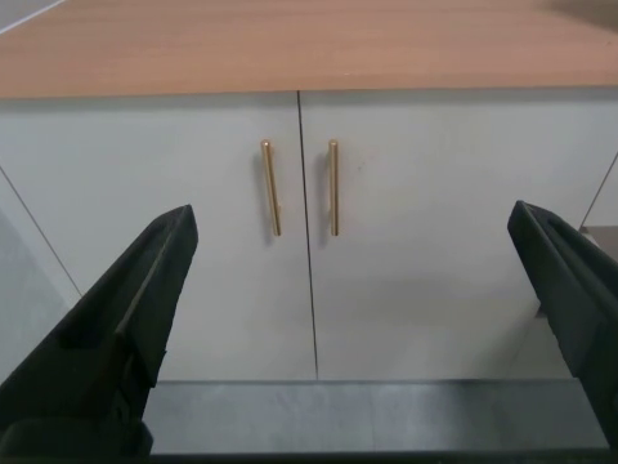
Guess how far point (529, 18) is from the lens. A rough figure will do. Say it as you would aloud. sixty-five centimetres
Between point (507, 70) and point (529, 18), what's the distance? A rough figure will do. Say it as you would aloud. twenty-seven centimetres
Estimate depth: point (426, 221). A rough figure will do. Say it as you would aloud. sixty-two centimetres
